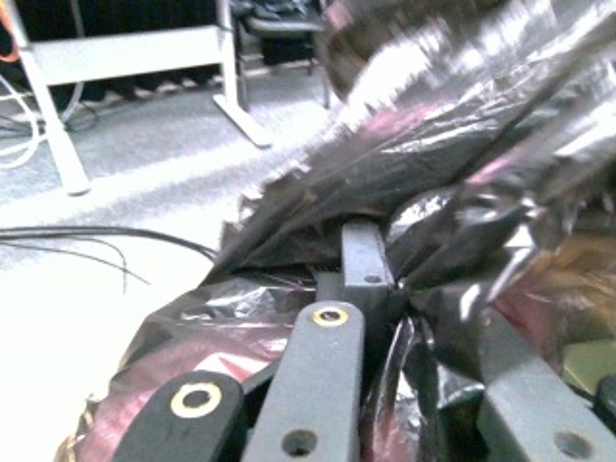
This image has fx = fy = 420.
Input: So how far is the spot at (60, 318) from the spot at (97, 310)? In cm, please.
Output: Roughly 8.9 cm.
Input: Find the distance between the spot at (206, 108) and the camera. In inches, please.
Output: It's 84.3 in away.
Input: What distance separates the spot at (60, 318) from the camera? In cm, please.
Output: Close to 116.9 cm.
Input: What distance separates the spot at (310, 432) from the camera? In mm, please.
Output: About 51 mm from the camera.
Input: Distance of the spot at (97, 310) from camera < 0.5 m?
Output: No.
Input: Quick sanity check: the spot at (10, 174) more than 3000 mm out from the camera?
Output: No.
